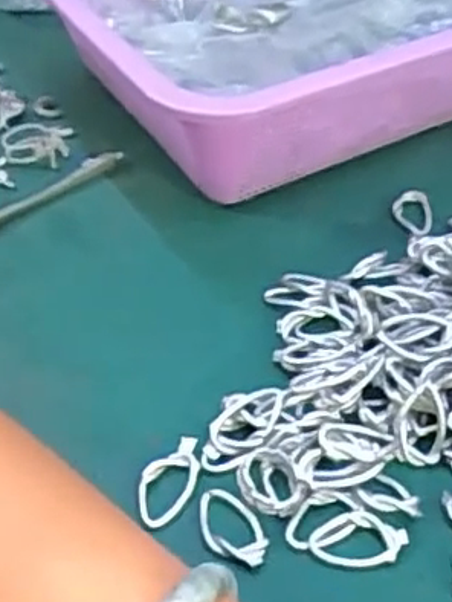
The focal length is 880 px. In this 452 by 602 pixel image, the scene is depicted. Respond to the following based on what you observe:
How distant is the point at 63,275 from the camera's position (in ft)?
1.355

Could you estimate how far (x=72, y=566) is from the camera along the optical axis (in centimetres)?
22.2

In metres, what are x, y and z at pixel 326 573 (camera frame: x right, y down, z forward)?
(0.035, 0.094, 0.306)

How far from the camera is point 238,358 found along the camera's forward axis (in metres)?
0.371

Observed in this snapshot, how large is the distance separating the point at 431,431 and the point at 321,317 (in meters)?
0.073

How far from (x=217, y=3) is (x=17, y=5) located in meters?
0.145

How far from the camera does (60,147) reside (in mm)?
471

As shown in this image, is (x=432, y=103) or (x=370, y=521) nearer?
(x=370, y=521)

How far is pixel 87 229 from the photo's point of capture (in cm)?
43.3

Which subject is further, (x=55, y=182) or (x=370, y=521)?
(x=55, y=182)

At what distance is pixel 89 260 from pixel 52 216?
35 millimetres

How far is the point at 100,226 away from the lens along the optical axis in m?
0.435

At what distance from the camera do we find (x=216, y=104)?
1.198ft

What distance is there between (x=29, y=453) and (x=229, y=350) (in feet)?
0.466

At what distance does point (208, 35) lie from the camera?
0.487 m

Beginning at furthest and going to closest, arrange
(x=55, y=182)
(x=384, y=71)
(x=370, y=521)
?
1. (x=55, y=182)
2. (x=384, y=71)
3. (x=370, y=521)

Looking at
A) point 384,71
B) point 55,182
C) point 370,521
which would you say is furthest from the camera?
point 55,182

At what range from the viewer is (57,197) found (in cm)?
44.8

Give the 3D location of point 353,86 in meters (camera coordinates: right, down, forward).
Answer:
(0.058, -0.098, 0.396)

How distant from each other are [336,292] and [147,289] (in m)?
0.088

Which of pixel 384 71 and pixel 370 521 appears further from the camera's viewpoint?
pixel 384 71

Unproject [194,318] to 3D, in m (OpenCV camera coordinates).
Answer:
(-0.013, 0.008, 0.393)

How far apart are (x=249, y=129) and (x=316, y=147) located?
0.243 ft
